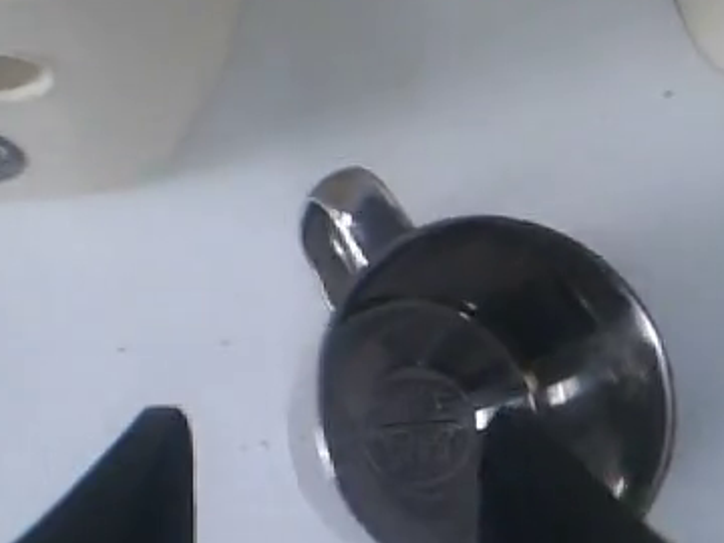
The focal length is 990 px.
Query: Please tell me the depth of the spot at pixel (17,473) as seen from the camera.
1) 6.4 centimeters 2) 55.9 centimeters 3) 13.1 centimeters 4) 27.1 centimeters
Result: 4
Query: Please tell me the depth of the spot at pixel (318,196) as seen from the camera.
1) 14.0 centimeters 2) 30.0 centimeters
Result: 2
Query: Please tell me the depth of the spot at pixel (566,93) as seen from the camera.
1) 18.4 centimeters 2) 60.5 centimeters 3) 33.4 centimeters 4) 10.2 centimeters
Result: 3
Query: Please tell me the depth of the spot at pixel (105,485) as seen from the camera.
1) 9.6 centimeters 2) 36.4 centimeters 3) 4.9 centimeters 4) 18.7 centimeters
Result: 1
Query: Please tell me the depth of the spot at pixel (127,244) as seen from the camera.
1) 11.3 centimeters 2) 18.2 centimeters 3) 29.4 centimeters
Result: 3
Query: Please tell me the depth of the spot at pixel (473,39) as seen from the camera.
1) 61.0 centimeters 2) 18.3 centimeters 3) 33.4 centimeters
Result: 3
